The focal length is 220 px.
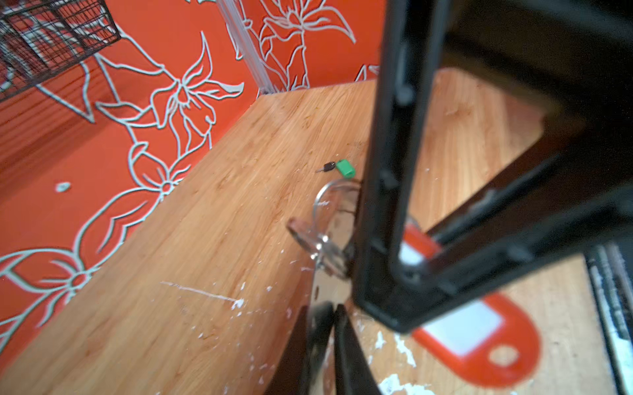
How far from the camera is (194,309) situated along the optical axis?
310 millimetres

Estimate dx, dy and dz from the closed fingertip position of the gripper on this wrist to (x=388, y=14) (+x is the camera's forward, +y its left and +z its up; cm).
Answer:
(-6.0, -1.1, 7.6)

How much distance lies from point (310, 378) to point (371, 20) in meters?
0.697

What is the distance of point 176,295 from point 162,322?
3.5 centimetres

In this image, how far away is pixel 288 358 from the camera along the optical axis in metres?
0.067

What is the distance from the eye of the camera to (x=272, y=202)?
39.9 centimetres

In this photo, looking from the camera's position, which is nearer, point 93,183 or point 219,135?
point 93,183

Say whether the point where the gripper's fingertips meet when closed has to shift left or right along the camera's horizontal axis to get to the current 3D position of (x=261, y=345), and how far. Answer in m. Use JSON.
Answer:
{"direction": "left", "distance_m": 0.067}

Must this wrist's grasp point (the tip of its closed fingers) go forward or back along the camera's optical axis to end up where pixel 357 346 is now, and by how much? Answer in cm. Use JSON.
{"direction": "back", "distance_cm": 2.3}

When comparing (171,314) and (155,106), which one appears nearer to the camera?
(171,314)

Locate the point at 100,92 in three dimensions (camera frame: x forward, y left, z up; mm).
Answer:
(450, 449, 188)

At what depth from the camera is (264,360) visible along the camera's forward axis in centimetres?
24.2

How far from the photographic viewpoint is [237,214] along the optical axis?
0.408 m

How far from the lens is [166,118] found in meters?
0.560

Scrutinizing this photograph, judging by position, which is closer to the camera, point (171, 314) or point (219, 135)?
point (171, 314)

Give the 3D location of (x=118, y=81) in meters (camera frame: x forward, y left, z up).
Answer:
(0.474, 0.432, 0.220)

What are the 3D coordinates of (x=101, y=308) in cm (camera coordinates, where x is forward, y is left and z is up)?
(36.4, 36.1, -18.2)

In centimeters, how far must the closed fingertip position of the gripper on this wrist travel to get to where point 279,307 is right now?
20.5

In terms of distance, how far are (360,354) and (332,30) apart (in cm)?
72.7

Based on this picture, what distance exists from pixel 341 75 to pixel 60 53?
616 millimetres

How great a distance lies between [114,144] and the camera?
47.8 cm

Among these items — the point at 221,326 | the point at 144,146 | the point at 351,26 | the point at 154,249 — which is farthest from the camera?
the point at 351,26

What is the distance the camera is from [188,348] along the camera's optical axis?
27.7 cm

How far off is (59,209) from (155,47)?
15.05 inches

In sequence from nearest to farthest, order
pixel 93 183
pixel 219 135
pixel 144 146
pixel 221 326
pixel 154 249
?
pixel 221 326 → pixel 154 249 → pixel 93 183 → pixel 144 146 → pixel 219 135

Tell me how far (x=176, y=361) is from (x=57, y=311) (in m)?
0.318

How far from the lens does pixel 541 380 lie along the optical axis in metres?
0.173
